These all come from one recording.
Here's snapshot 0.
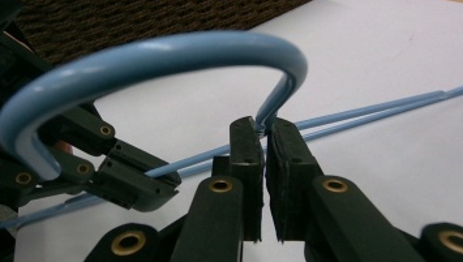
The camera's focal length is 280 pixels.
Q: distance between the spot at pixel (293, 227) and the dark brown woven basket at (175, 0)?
I get 30.4 centimeters.

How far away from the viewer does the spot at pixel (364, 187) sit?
It's roughly 18.3 centimeters from the lens.

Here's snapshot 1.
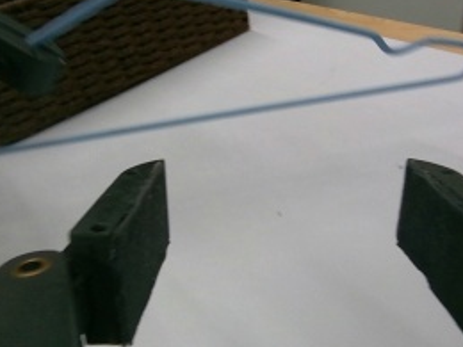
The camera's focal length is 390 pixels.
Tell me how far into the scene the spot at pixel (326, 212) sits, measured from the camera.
Roughly 26.1 centimeters.

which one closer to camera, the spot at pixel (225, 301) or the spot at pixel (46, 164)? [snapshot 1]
The spot at pixel (225, 301) is closest.

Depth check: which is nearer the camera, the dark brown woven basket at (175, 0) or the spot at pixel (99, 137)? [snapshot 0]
Closer: the spot at pixel (99, 137)

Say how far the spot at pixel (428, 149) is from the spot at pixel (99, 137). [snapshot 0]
Approximately 20.7 centimeters.

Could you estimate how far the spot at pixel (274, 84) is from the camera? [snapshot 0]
It's about 28.3 centimeters away.

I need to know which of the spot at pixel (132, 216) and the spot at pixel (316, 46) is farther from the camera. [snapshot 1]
The spot at pixel (316, 46) is further.

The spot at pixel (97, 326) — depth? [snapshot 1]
7.4 centimeters from the camera.

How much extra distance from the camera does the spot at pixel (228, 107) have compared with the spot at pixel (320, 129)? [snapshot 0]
The spot at pixel (228, 107) is 4.6 centimeters farther back.

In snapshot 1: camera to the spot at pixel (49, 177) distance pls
35.1 centimeters from the camera.

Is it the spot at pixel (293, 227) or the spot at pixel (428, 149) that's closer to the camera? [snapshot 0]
The spot at pixel (293, 227) is closer to the camera.

